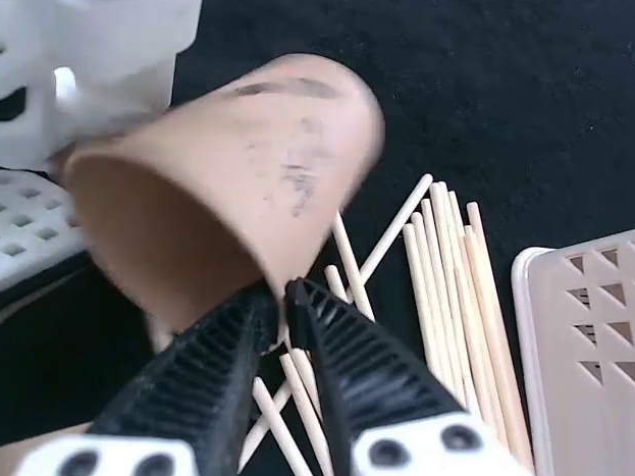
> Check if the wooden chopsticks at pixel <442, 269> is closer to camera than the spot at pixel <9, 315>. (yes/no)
no
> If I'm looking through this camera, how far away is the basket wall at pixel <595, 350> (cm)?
19.7 cm
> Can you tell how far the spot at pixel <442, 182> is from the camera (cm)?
23.1 cm
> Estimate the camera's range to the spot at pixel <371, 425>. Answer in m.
0.084 m
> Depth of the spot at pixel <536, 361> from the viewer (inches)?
8.8 in
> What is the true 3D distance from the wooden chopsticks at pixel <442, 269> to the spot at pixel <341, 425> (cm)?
14.5 cm
